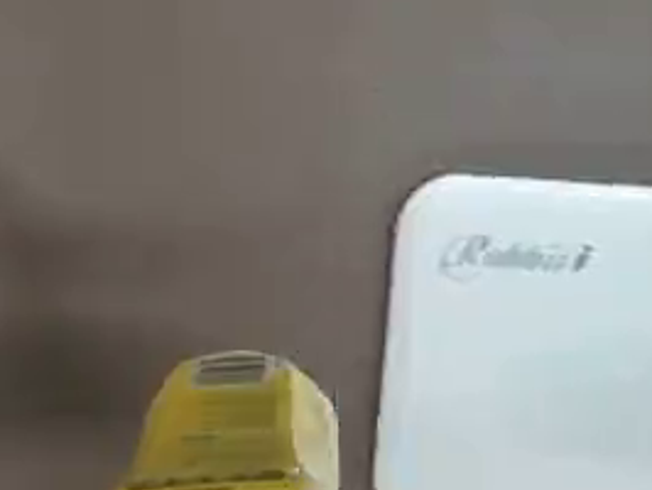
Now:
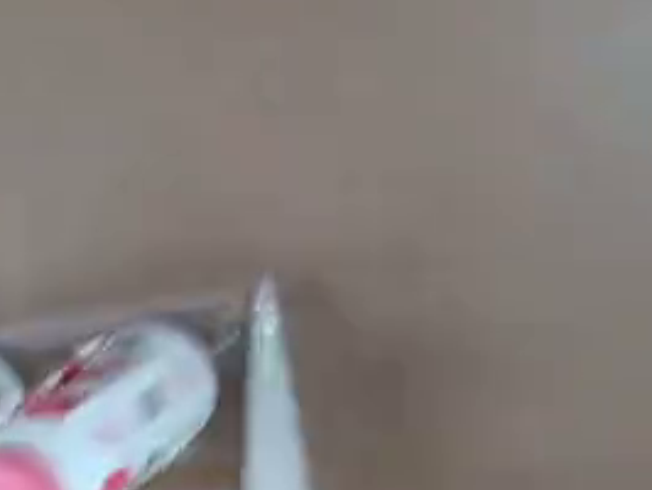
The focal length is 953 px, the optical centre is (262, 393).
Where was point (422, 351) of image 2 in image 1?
[66, 233]
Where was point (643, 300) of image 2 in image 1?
[243, 232]
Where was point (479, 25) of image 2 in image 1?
out of view
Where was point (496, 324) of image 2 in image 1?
[128, 225]
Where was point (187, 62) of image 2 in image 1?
out of view
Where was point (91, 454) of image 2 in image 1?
out of view
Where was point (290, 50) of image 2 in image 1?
out of view
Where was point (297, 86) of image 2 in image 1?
out of view
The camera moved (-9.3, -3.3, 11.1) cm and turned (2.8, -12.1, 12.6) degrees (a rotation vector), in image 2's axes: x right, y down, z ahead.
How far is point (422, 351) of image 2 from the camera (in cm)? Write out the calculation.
Match in image 1: (66, 233)
Lens distortion: small
Without the rotation = (66, 233) rotated by (-2.8, 12.1, -12.6) degrees = (245, 307)
Disparity in x = 245 - 422 = -177 px
Pixels from centre = 245 - 262 = -17 px
Depth = (focal length * move right - pixels from centre * move ahead) / disparity = (953 * (-9.3) - (-17) * 11.1) / (-177) = (-8862.9 - (-188.7)) / (-177) = -8674.2 / (-177) = 49.0 cm
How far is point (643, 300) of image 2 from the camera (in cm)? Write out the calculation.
Match in image 1: (243, 232)
Lens distortion: small
Without the rotation = (243, 232) rotated by (-2.8, 12.1, -12.6) degrees = (414, 263)
Disparity in x = 414 - 643 = -229 px
Pixels from centre = 414 - 262 = 152 px
Depth = (focal length * move right - pixels from centre * move ahead) / disparity = (953 * (-9.3) - 152 * 11.1) / (-229) = (-8862.9 - 1687.2) / (-229) = -10550.1 / (-229) = 46.1 cm
